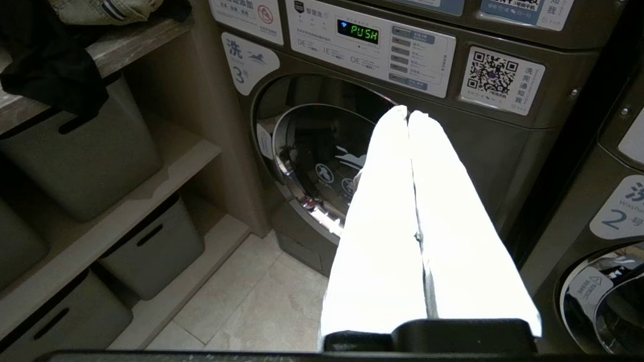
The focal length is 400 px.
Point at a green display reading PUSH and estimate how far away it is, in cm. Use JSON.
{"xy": [363, 33], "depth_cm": 60.1}
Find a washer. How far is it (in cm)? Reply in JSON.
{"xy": [640, 269], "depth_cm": 63.5}
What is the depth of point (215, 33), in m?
0.849
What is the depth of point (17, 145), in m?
0.759
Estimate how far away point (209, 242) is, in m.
1.390
